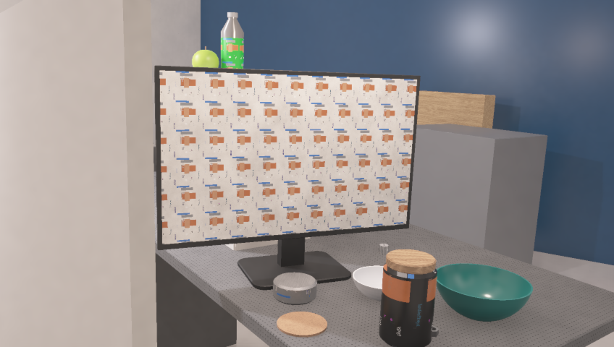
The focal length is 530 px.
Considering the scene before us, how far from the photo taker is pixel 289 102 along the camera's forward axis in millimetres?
1081

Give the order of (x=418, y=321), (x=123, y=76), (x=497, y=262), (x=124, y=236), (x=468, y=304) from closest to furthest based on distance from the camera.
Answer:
(x=123, y=76) < (x=124, y=236) < (x=418, y=321) < (x=468, y=304) < (x=497, y=262)

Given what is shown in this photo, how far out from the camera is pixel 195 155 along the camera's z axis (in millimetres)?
1029

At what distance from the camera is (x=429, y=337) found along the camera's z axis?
0.851 metres

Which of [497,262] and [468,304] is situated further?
[497,262]

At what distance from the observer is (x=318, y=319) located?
3.052 feet

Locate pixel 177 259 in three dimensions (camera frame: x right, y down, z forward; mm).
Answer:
(-296, 198, 1207)

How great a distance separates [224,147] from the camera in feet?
3.437

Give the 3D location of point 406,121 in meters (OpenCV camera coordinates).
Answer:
(0.226, -0.119, 1.193)

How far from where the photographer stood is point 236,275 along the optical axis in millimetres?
1127

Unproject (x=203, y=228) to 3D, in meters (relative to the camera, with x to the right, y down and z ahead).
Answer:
(-0.210, 0.110, 1.063)

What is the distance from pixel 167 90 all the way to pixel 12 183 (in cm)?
32.4

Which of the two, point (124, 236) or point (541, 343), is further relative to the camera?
point (541, 343)

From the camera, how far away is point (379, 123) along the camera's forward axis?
1.168 metres

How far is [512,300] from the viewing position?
2.946 ft

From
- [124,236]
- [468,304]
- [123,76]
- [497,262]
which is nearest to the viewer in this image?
[123,76]

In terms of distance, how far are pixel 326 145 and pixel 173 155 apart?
32.1 cm

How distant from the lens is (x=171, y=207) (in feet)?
3.385

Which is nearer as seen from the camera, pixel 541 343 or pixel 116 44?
pixel 116 44

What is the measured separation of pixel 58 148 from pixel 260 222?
56.1 cm

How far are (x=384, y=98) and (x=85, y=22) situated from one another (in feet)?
2.604

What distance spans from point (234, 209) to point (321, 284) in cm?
24.0

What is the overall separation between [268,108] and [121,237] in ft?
2.221
